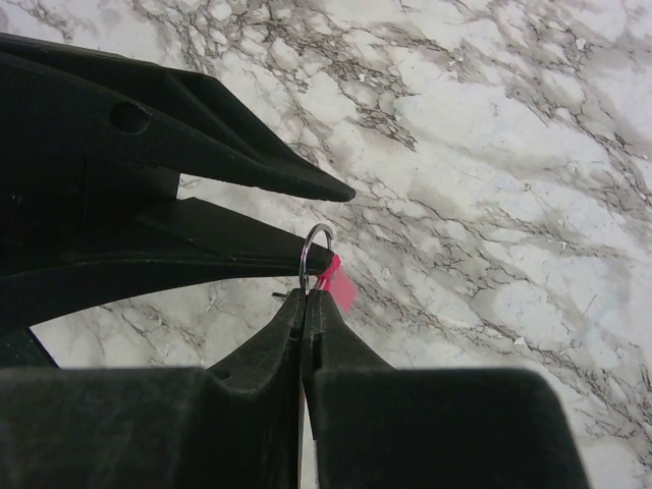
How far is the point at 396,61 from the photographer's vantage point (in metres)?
0.39

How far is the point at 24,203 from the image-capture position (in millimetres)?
116

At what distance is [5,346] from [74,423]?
0.45 metres

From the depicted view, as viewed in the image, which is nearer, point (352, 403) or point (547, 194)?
point (352, 403)

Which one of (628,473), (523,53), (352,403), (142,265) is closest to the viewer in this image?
(352,403)

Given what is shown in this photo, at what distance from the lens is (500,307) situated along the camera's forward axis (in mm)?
337

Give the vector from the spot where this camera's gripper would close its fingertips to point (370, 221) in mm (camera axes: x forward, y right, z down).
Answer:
(213, 45, -41)

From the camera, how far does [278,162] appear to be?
0.462ft

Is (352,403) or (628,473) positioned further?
(628,473)

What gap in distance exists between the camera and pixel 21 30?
17.60 inches

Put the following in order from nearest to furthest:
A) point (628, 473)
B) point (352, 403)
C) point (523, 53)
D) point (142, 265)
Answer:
point (352, 403)
point (142, 265)
point (628, 473)
point (523, 53)

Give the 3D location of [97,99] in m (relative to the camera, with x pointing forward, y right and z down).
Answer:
(0.100, -0.058, -0.037)

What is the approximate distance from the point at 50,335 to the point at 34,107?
36.5 centimetres

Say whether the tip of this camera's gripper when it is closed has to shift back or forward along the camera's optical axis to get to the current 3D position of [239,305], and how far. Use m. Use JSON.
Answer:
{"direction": "forward", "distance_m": 0.213}

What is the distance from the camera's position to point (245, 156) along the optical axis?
0.439 feet

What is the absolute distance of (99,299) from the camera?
126mm

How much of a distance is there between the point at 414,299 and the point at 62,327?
1.082 ft

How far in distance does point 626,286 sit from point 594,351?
0.06 meters

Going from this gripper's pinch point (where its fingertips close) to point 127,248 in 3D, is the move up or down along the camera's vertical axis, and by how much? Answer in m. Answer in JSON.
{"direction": "up", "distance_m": 0.018}

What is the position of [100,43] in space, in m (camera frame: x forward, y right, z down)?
(0.432, -0.248, -0.221)

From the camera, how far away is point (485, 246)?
34.7 centimetres

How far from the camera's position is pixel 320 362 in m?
0.08

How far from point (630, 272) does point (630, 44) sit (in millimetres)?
212

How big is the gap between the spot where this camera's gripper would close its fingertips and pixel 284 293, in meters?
0.21

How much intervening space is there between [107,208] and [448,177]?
0.29 metres

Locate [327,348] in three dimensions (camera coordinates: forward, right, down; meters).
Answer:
(0.089, 0.000, 0.023)

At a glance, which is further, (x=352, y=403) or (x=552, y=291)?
(x=552, y=291)
